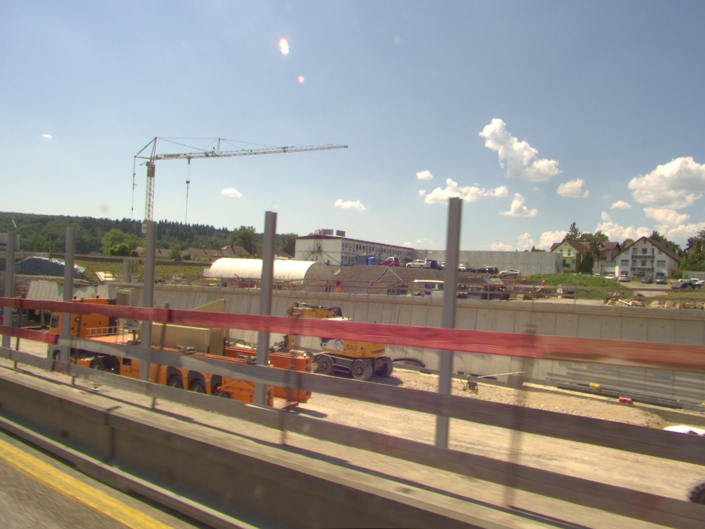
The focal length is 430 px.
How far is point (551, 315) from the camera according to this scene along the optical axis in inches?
1066

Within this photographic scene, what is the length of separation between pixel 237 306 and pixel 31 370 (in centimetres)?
3647

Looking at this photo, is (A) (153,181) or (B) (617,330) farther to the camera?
(A) (153,181)

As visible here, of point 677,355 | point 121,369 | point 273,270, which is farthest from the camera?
point 677,355

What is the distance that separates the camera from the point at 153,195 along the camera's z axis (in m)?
78.1

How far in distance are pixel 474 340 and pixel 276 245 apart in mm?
21426

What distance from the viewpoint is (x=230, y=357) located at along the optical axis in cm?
1934

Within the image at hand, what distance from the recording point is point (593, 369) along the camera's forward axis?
25.1 metres

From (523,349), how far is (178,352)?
67.6 ft

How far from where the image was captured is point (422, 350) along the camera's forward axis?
31128 mm

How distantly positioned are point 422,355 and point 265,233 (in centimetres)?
2229

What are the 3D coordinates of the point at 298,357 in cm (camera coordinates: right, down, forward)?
(-212, 358, 1734)

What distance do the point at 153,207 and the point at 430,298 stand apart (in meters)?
63.5

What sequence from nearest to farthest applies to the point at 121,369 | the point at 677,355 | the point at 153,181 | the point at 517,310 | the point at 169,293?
the point at 121,369 → the point at 677,355 → the point at 517,310 → the point at 169,293 → the point at 153,181

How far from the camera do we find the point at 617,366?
24522 millimetres

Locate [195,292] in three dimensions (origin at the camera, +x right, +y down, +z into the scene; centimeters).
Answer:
(-1654, 286, 4634)

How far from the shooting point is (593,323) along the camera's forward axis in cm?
2571

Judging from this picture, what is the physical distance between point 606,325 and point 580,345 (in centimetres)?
192

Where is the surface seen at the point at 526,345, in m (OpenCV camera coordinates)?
(11.27, 5.02, 27.42)

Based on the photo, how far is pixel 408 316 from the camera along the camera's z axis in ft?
106

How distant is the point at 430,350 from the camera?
30806 millimetres

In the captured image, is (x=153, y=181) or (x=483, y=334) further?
(x=153, y=181)

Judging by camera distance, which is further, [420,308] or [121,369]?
[420,308]
